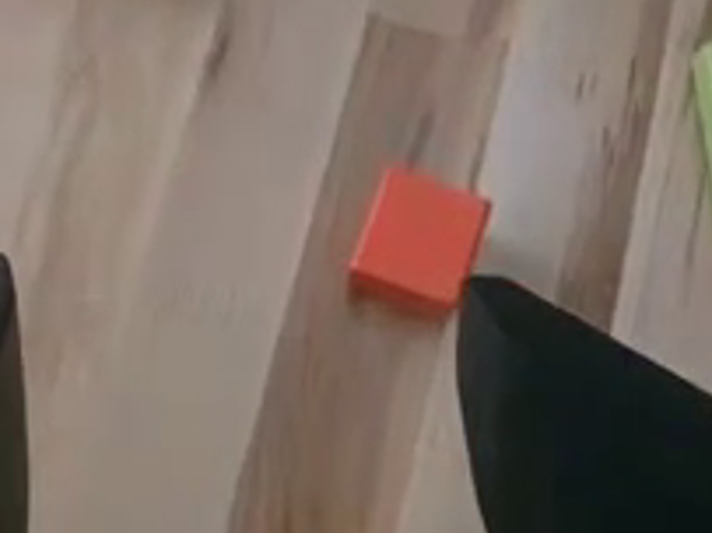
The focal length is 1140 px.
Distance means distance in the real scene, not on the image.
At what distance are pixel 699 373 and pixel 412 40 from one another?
0.124 m

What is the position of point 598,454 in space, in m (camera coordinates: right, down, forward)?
(0.017, 0.013, 0.084)

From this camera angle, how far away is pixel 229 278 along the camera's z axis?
12.90 inches

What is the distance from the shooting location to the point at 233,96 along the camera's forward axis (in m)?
0.339

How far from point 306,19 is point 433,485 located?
141mm

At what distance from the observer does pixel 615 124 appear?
0.341 m

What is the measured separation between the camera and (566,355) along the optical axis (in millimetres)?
93

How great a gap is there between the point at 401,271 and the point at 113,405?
0.294ft

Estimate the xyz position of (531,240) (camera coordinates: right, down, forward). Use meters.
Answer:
(0.049, -0.008, 0.333)

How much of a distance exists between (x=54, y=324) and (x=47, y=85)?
0.242 ft

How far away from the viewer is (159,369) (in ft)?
1.054

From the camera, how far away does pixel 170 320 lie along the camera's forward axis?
0.324 meters

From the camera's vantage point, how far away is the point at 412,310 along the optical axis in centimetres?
32.1

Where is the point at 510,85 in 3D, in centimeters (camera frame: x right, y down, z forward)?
(4.5, -5.4, 34.3)

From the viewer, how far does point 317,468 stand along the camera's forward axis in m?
0.318

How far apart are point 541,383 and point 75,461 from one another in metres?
0.246

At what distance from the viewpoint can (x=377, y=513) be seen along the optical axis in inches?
12.44
